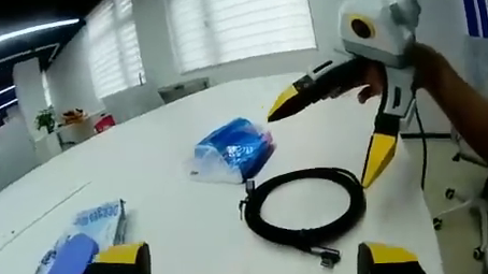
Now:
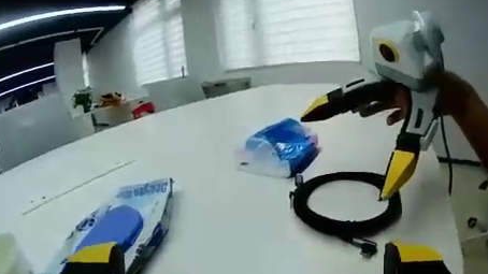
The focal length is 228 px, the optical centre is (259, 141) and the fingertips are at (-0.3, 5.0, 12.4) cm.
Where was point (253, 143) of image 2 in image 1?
[200, 151]
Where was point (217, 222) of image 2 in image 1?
[169, 242]
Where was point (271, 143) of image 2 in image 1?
[218, 149]
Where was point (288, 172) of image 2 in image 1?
[240, 177]
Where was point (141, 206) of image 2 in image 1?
[96, 232]
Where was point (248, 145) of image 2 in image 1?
[197, 153]
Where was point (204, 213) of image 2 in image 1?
[156, 233]
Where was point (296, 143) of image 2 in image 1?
[247, 144]
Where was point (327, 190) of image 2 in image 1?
[281, 193]
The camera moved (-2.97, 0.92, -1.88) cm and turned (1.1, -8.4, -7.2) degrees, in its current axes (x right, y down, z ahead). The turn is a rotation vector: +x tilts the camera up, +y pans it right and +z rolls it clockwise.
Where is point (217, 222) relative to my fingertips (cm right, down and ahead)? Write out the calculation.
Same point in image 1: (169, 242)
Lens distortion: too large to triangulate
Estimated depth ≈ 23.5 cm
Right of the camera ≈ -4.5 cm
Down from the camera ≈ 8.9 cm
Offset = (right, down, depth) - fingertips = (-4.5, 8.9, 23.5) - (-0.3, 5.0, 12.4) = (-4.2, 3.9, 11.1) cm
If I closed now, would that point be between the fingertips? no
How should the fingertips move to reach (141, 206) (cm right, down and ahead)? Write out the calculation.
Same point in image 1: (96, 232)
Lens distortion: too large to triangulate
Estimated depth ≈ 25.2 cm
Right of the camera ≈ -14.9 cm
Down from the camera ≈ 8.3 cm
Offset = (right, down, depth) - fingertips = (-14.9, 8.3, 25.2) - (-0.3, 5.0, 12.4) = (-14.6, 3.3, 12.8) cm
If I closed now, would that point be between the fingertips? no
